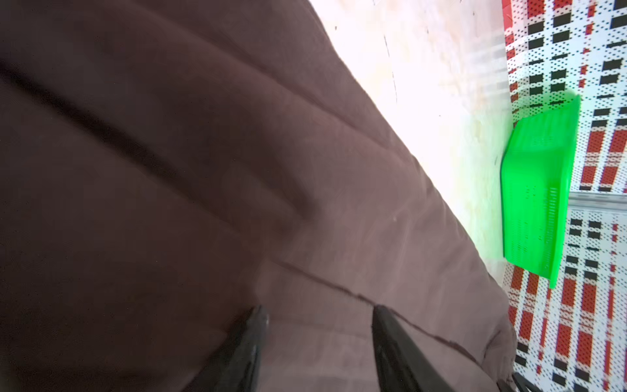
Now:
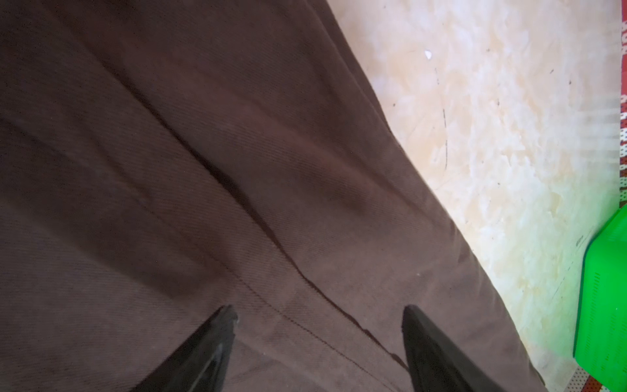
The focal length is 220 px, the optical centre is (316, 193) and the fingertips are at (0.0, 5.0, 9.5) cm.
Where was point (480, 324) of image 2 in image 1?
[450, 251]
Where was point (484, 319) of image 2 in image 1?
[452, 245]
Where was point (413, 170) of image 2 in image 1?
[371, 103]
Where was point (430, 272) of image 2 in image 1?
[404, 213]
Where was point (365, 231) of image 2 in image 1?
[340, 180]
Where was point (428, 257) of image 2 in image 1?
[401, 197]
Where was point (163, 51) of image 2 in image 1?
out of view
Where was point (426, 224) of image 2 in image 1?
[396, 160]
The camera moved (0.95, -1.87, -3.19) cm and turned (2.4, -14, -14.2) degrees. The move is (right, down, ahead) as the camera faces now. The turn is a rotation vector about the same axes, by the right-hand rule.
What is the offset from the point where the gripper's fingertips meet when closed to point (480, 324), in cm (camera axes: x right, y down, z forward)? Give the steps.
Same point in image 1: (450, 251)
Lens distortion: small
With the camera's turn undone = (450, 251) rotated by (-2.4, 14, 14.2) degrees = (515, 320)
Shift in x = 515 − 480 = 35 px
Pixels from centre = 515 − 316 = 199 px
Depth = (focal length × move right − pixels from centre × move ahead) / shift = (220 × 0.95 − 199 × (-3.19)) / 35 = (209 − (-634.81)) / 35 = 843.81 / 35 = 24.1 cm
Right of the camera ≈ 17.9 cm
Down from the camera ≈ 13.5 cm
Offset = (right, down, depth) − fingertips = (17.9, 13.5, 24.1) − (0.0, 5.0, 9.5) = (17.9, 8.5, 14.6) cm
Between the fingers? no
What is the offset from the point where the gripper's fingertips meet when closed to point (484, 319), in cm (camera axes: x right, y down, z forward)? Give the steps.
Same point in image 1: (452, 245)
Lens distortion: small
With the camera's turn undone = (452, 245) rotated by (-2.4, 14, 14.2) degrees = (520, 314)
Shift in x = 520 − 484 = 36 px
Pixels from centre = 520 − 316 = 204 px
Depth = (focal length × move right − pixels from centre × move ahead) / shift = (220 × 0.95 − 204 × (-3.19)) / 36 = (209 − (-650.76)) / 36 = 859.76 / 36 = 23.9 cm
Right of the camera ≈ 18.2 cm
Down from the camera ≈ 12.8 cm
Offset = (right, down, depth) − fingertips = (18.2, 12.8, 23.9) − (0.0, 5.0, 9.5) = (18.2, 7.8, 14.4) cm
Between the fingers? no
